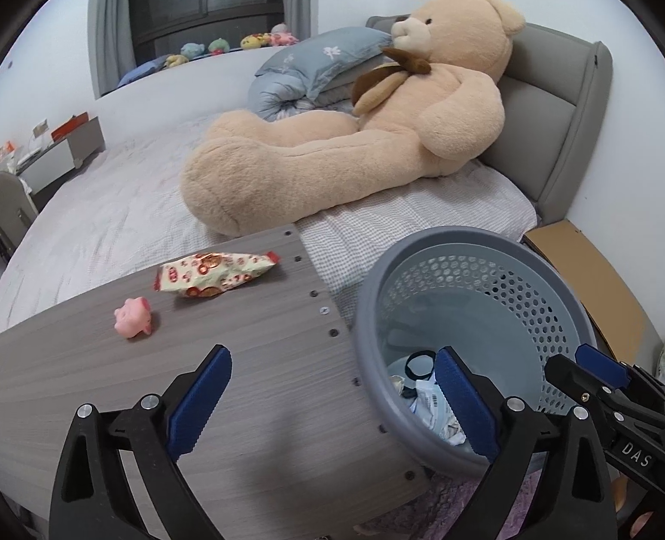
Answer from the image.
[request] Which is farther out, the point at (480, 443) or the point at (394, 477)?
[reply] The point at (394, 477)
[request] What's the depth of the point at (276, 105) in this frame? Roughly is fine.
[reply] Roughly 0.90 m
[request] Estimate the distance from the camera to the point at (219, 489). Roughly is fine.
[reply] Roughly 0.13 m
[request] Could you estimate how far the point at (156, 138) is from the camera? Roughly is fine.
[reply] Roughly 1.05 m
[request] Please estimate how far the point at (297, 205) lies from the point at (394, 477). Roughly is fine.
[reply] Roughly 0.41 m
